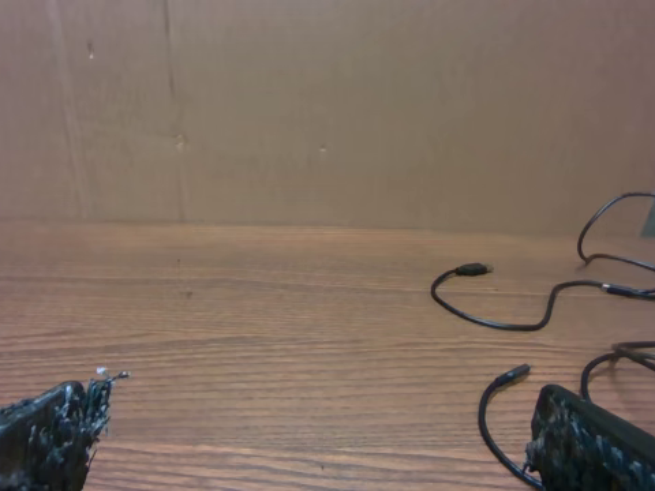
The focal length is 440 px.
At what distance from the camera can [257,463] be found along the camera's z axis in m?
0.287

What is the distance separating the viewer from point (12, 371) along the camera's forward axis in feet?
1.154

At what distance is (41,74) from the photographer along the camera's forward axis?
0.547 m

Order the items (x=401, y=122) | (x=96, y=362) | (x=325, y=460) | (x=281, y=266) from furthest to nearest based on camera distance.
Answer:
(x=401, y=122) > (x=281, y=266) > (x=96, y=362) > (x=325, y=460)

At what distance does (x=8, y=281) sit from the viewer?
471 mm

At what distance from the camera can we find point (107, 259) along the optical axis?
52.4 centimetres

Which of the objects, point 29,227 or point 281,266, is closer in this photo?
point 281,266

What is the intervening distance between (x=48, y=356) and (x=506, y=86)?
1.898ft

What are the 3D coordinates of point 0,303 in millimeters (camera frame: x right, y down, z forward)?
(-328, 58, 434)

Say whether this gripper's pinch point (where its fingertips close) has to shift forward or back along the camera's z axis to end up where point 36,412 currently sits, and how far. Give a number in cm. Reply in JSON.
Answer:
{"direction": "back", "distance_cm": 2.2}

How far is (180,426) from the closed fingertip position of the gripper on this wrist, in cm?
25.6

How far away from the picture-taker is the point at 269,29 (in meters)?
0.528

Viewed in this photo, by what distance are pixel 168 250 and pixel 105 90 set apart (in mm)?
220

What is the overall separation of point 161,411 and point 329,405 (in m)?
0.124

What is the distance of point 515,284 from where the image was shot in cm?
50.5

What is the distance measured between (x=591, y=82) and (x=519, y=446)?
46.6cm

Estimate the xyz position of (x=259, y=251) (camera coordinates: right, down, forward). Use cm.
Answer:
(-8.5, 0.8, 55.6)

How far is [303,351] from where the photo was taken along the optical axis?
15.30 inches

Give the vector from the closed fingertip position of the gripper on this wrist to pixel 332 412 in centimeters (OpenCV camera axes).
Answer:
(0.5, 8.9, 23.3)

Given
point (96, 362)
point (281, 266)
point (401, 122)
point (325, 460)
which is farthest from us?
point (401, 122)

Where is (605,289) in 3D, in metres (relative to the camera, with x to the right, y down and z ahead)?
(0.312, 0.050, 0.501)

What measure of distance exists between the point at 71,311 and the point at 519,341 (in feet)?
1.409

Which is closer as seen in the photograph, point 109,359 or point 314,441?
point 314,441

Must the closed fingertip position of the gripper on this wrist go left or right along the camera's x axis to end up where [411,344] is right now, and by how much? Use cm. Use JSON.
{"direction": "right", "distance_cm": 7.8}

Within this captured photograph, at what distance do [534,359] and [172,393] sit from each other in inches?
12.04

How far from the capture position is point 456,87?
55.7cm

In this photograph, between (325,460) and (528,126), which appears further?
(528,126)
